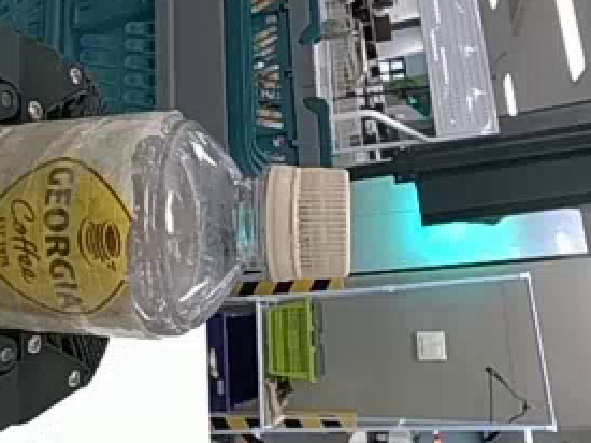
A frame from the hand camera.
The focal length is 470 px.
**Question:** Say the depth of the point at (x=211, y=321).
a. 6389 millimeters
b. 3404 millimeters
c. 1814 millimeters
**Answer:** c.

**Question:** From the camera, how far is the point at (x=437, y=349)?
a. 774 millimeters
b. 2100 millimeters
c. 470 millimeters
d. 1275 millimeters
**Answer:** b.

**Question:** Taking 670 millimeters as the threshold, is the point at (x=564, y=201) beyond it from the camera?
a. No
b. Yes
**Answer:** b.

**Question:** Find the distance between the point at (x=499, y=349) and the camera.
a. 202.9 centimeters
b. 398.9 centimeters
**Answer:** a.

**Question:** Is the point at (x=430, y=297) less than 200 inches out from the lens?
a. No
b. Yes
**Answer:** b.

